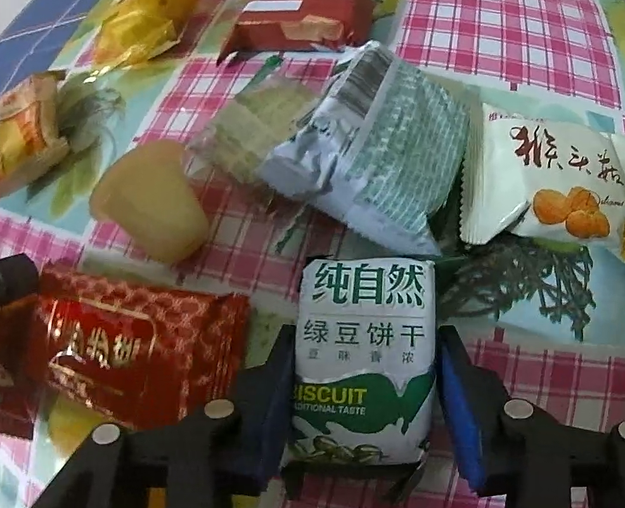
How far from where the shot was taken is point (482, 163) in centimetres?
13.4

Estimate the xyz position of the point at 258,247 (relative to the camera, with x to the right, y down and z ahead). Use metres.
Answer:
(-0.022, -0.003, 0.154)

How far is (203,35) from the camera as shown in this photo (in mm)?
215

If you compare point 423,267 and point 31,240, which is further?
point 31,240

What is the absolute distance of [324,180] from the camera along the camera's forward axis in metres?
0.120

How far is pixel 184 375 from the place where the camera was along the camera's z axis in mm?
129

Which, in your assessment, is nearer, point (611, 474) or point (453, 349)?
point (611, 474)

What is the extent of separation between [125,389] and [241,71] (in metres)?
0.166

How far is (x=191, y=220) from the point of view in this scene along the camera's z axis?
143mm

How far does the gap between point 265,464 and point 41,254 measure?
0.582ft

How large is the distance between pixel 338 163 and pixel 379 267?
33 millimetres

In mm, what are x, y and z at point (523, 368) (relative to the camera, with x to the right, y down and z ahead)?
(71, 41, 116)

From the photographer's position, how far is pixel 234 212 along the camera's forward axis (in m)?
0.162

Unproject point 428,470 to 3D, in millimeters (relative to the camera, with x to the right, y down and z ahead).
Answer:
(36, 73, 111)

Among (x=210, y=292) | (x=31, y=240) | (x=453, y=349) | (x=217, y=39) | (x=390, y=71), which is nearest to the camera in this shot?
(x=453, y=349)

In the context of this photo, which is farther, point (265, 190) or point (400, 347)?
point (265, 190)

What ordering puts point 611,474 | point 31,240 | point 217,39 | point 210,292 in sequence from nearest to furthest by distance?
point 611,474
point 210,292
point 31,240
point 217,39

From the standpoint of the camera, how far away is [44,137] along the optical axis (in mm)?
179

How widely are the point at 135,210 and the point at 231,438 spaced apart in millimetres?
93

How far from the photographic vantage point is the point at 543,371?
0.114 meters

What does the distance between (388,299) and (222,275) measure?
0.072 m

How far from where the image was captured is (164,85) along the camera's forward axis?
8.10 inches

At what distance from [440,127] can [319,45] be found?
9.2cm
